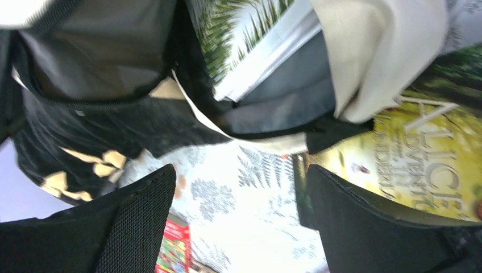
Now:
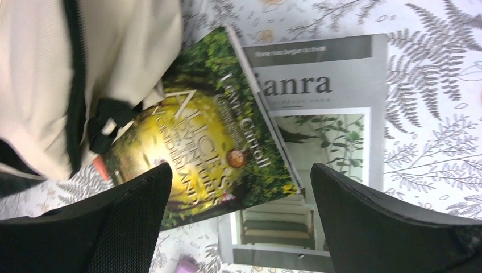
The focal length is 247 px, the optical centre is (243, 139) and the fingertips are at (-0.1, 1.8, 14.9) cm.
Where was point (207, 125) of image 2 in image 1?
[457, 154]
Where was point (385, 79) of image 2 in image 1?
out of view
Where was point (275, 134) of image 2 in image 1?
out of view
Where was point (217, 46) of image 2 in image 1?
out of view
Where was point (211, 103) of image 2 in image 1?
[477, 128]
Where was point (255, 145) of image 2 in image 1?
out of view
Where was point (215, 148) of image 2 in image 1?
[459, 186]
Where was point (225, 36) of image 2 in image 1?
out of view
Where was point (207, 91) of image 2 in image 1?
[478, 111]
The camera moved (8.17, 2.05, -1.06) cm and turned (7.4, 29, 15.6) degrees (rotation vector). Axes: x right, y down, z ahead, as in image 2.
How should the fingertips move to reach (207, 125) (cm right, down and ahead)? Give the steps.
In image 1: (457, 154)
Lens distortion: small
With the camera's turn undone = (457, 154) rotated by (-7.4, -29, -15.6) degrees = (297, 149)
Shift in x = 297 − 207 = 90 px
Pixels from centre = 297 − 243 = 54 px
Depth = (focal length × move right − pixels from centre × move ahead) / shift = (247 × 8.17 − 54 × (-1.06)) / 90 = (2017.99 − (-57.24)) / 90 = 2075.23 / 90 = 23.1 cm
Right of the camera = (x − centre x) × depth / focal length = (207 − 243) × 23.1 / 247 = -3.4 cm
Down from the camera = (y − centre y) × depth / focal length = (125 − 139) × 23.1 / 247 = -1.3 cm
From the fingertips = (right, down, depth) − fingertips = (-3.4, -1.3, 23.1) − (-0.1, 1.8, 14.9) = (-3.3, -3.1, 8.2) cm
Would the fingertips close on that exact spot? no
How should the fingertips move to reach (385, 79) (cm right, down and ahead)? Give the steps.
In image 1: out of view, so can't triangulate
Estimated depth ≈ 19.9 cm
Right of the camera ≈ 11.6 cm
Down from the camera ≈ -4.9 cm
From the fingertips = (right, down, depth) − fingertips = (11.6, -4.9, 19.9) − (-0.1, 1.8, 14.9) = (11.7, -6.7, 5.0) cm
Would the fingertips close on that exact spot? no
